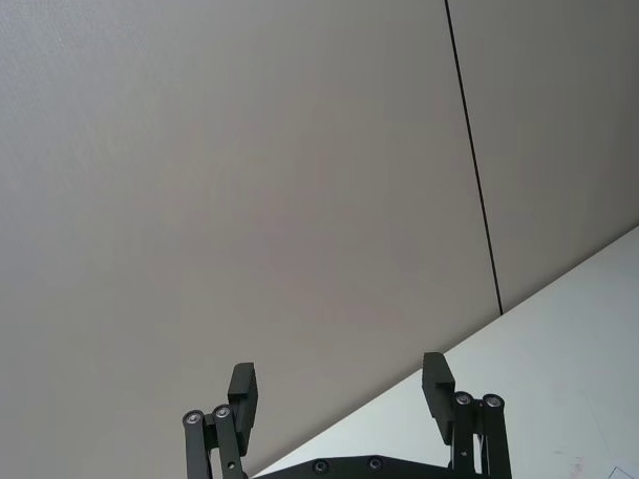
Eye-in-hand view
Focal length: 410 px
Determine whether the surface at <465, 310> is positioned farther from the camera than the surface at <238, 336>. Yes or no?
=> yes
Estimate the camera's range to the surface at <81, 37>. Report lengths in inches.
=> 12.2 inches
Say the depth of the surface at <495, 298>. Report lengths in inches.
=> 22.2 inches
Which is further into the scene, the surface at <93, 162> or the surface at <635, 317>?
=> the surface at <635, 317>
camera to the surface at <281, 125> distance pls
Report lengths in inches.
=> 15.4 inches
